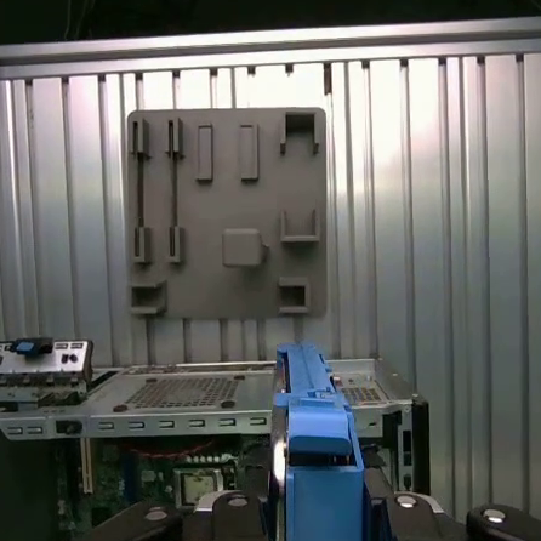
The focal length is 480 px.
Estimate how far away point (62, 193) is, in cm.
51.3
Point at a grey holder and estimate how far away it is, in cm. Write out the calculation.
Pixel: (229, 200)
Edge pixels: (226, 110), (227, 317)
Apparent size = √((227 − 226)² + (317 − 110)²) = 207 px
Physical size ≈ 21.6 cm
Depth = focal length × physical size / apparent size = 480 × 21.6 / 207 = 50.1 cm
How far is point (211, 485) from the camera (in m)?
0.501
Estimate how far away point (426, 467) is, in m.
0.343
